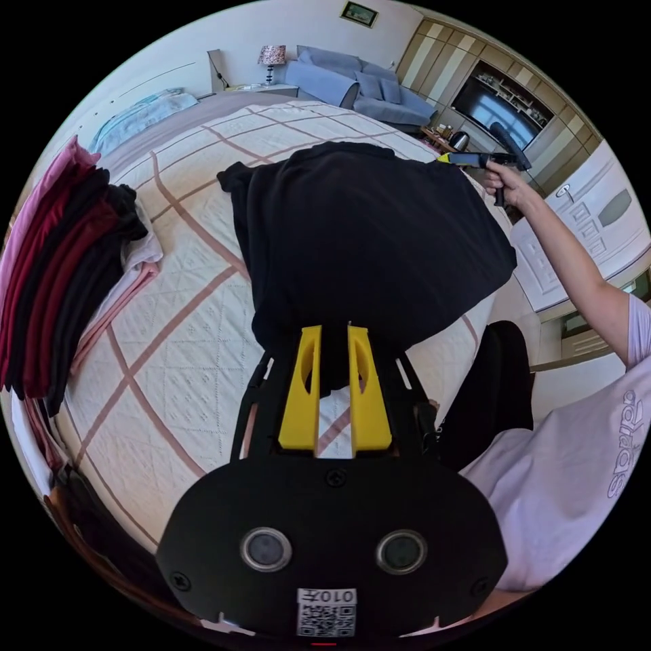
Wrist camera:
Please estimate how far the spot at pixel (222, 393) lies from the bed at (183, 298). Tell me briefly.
Looks like 11.7 centimetres.

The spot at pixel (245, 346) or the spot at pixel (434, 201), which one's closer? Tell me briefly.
That's the spot at pixel (245, 346).

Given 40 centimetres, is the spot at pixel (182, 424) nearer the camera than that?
yes

